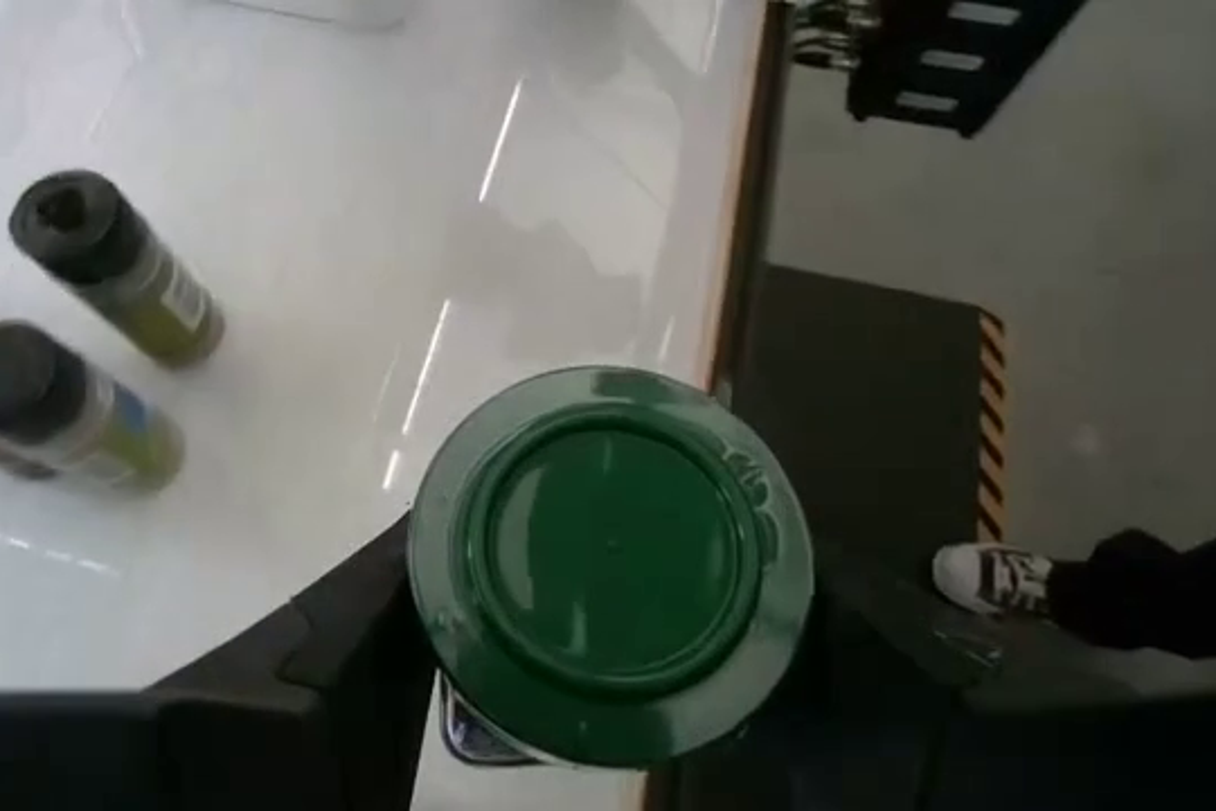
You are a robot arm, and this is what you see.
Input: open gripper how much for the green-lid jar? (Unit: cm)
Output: ~4.5 cm
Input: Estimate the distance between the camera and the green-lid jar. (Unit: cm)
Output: ~8.0 cm
